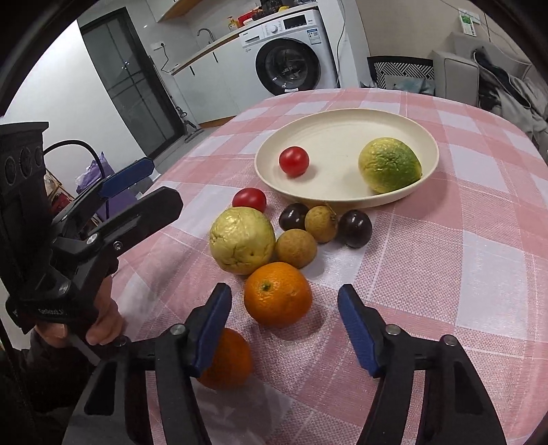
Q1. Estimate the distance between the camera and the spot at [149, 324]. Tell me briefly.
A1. The spot at [149, 324] sits about 15.4 cm away.

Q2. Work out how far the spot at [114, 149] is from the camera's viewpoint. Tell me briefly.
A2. I'd estimate 105.2 cm.

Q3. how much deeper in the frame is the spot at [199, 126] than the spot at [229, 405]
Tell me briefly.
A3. 205.2 cm behind.

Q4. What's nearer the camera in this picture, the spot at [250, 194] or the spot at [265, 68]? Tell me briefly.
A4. The spot at [250, 194], it seems.

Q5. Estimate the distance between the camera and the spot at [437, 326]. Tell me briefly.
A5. The depth is 9.4 cm.

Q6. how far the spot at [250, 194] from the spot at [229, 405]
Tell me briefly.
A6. Best guess: 16.7 cm.

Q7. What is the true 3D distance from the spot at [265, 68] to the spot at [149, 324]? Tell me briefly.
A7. Somewhere around 157.8 cm.

